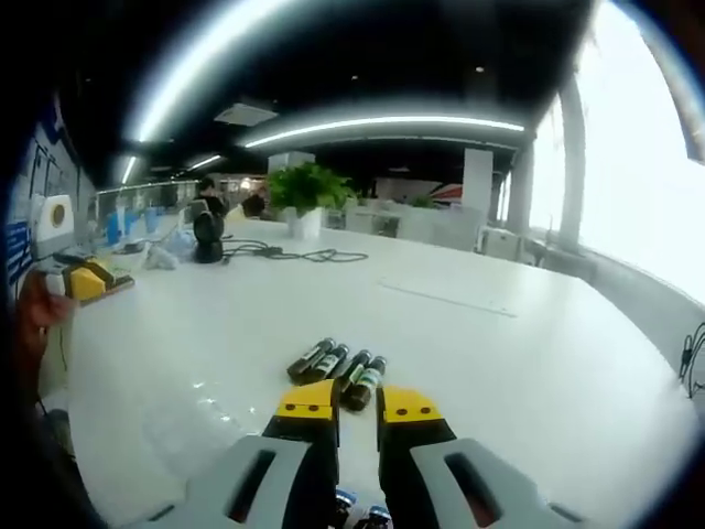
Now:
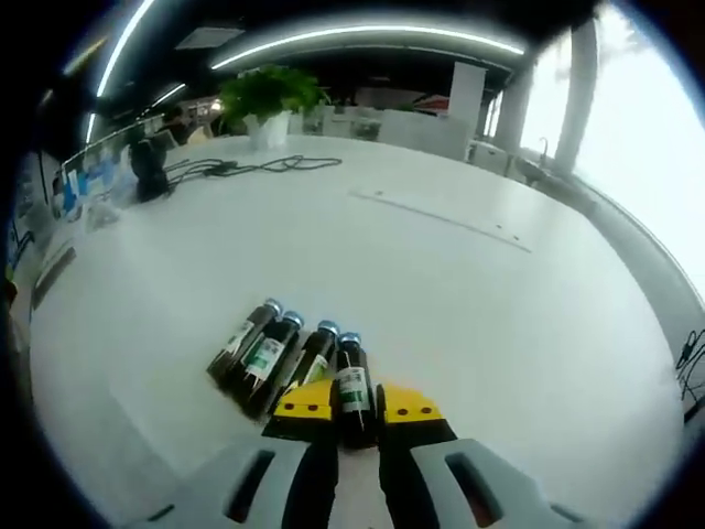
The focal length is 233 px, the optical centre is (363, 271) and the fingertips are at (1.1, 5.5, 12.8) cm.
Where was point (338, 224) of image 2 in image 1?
[368, 304]
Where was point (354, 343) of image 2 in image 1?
[377, 361]
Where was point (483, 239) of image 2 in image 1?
[486, 316]
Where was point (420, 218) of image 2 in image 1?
[429, 300]
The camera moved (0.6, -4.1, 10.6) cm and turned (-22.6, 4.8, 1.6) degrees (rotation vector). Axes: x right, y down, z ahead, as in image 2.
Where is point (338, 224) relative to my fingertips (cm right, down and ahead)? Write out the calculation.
Same point in image 1: (368, 304)
Lens distortion: too large to triangulate
Depth ≈ 28.1 cm
Right of the camera ≈ -3.1 cm
Down from the camera ≈ -5.8 cm
Offset = (right, down, depth) - fingertips = (-3.1, -5.8, 28.1) - (1.1, 5.5, 12.8) = (-4.2, -11.3, 15.3) cm
Between the fingers? no
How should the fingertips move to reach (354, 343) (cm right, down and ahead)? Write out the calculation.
Same point in image 1: (377, 361)
Lens distortion: too large to triangulate
Depth ≈ 14.0 cm
Right of the camera ≈ -0.6 cm
Down from the camera ≈ 4.5 cm
Offset = (right, down, depth) - fingertips = (-0.6, 4.5, 14.0) - (1.1, 5.5, 12.8) = (-1.7, -1.0, 1.2) cm
Between the fingers? maybe
